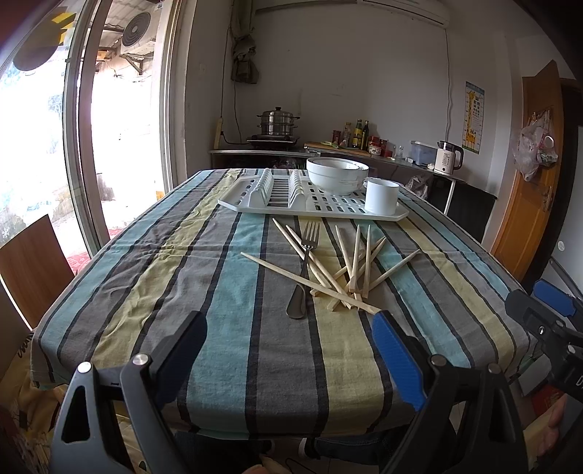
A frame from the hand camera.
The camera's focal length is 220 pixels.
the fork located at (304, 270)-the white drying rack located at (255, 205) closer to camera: fork
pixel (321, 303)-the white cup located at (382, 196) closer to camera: pixel (321, 303)
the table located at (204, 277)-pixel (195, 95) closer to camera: table located at (204, 277)
